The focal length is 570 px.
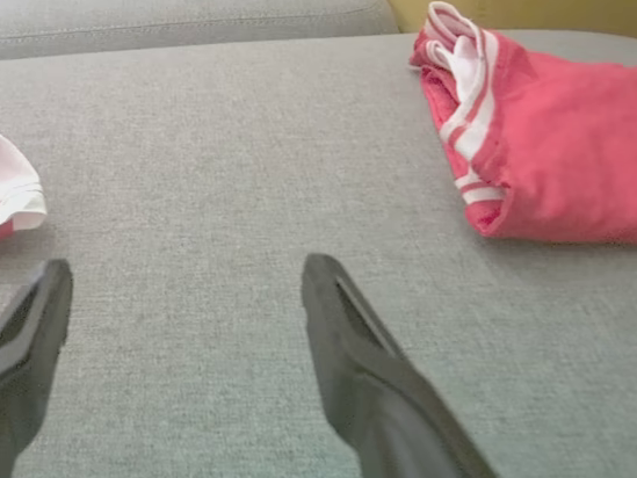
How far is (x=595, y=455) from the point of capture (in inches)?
7.28

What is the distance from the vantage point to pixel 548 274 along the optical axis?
0.237 m

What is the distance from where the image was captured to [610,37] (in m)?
0.521

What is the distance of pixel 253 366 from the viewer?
188 millimetres

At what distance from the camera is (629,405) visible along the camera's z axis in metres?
0.199

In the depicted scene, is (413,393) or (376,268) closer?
(413,393)

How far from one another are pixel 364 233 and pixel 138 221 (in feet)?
0.306

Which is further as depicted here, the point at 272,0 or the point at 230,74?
the point at 272,0

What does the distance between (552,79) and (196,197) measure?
180 mm

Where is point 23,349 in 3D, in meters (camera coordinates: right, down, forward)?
(-0.043, 0.017, 0.077)

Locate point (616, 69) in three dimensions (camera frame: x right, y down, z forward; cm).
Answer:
(14.1, -8.3, 31.4)

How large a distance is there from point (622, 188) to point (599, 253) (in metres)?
0.026

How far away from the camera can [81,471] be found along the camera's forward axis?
0.508ft

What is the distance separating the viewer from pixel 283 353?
0.193 metres

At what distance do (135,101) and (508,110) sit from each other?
194 millimetres

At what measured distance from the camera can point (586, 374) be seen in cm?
20.5

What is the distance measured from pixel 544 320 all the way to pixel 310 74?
0.214 metres

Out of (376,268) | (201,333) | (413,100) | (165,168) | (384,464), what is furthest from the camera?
(413,100)

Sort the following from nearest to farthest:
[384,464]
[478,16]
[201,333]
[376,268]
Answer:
[384,464] → [201,333] → [376,268] → [478,16]

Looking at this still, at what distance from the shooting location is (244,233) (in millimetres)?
234

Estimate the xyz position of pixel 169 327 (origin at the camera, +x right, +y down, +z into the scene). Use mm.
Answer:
(-51, 31, 193)

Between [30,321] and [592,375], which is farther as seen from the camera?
[592,375]

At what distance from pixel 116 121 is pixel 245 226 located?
0.381ft
